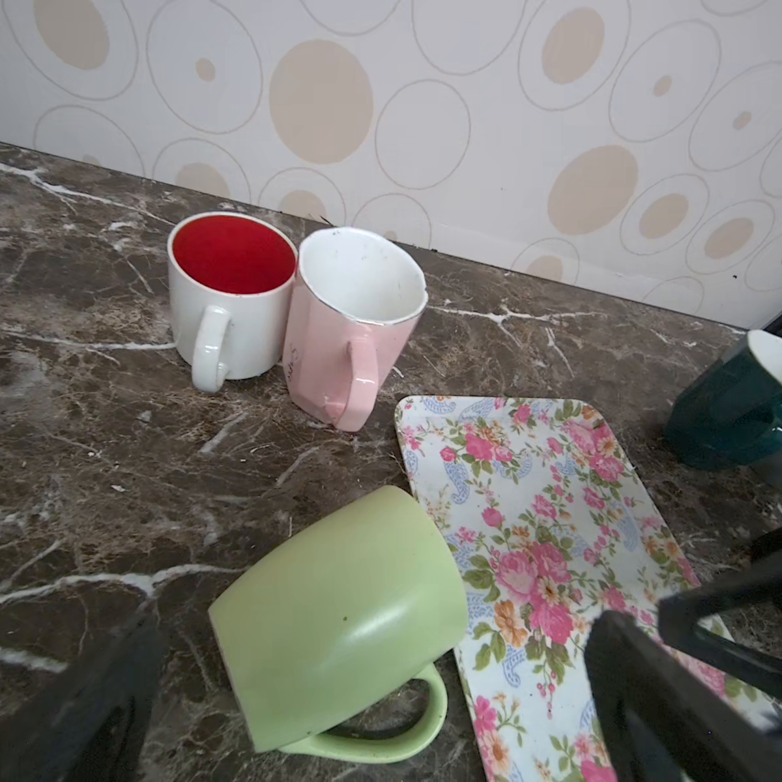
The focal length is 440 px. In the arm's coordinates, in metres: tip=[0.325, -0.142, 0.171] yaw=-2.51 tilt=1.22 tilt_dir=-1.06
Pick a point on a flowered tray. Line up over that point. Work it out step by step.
Flowered tray: pixel (526, 484)
Where the gripper would land: (290, 711)
Offset right in the picture: about 0.180 m
Offset up in the picture: about 0.153 m
Picture right, in the arm's axes = (cos(yaw), sin(yaw)) = (cos(-2.51), sin(-2.51)) = (-0.807, -0.590)
Picture up, in the arm's axes = (-sin(yaw), cos(yaw)) = (0.590, -0.807)
Move = offset right * picture right + offset up * picture up = 0.180 * (-0.807, -0.590) + 0.153 * (0.590, -0.807) = (-0.055, -0.230) m
Goal = tip + move = (0.325, -0.142) + (-0.055, -0.230) = (0.270, -0.372) m
Distance to move = sqrt((-0.055)^2 + (-0.230)^2) = 0.236 m
Lined up already (within 0.02 m)? 0.236 >= 0.02, so no
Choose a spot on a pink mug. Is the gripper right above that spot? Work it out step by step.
Pink mug: pixel (360, 291)
Where the gripper would land: (290, 711)
Offset right in the picture: about 0.020 m
Offset up in the picture: about 0.229 m
Picture right, in the arm's axes = (cos(yaw), sin(yaw)) = (cos(-2.51), sin(-2.51)) = (-0.807, -0.590)
Picture up, in the arm's axes = (-sin(yaw), cos(yaw)) = (0.590, -0.807)
Move = offset right * picture right + offset up * picture up = 0.020 * (-0.807, -0.590) + 0.229 * (0.590, -0.807) = (0.119, -0.197) m
Goal = tip + move = (0.325, -0.142) + (0.119, -0.197) = (0.444, -0.339) m
Distance to move = sqrt(0.119^2 + (-0.197)^2) = 0.230 m
Lined up (within 0.02 m)? 0.230 >= 0.02, so no
